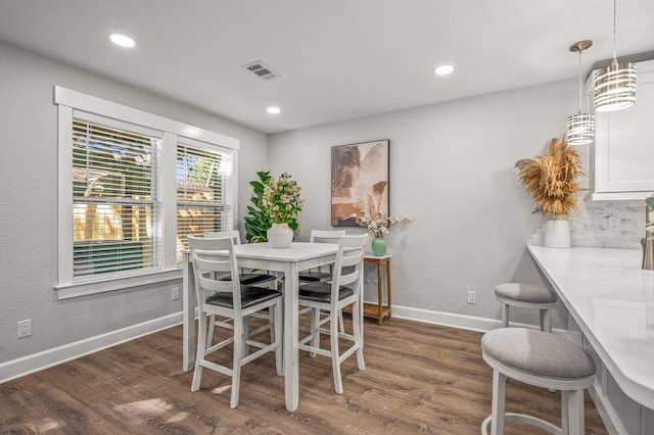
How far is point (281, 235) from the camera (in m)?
2.635
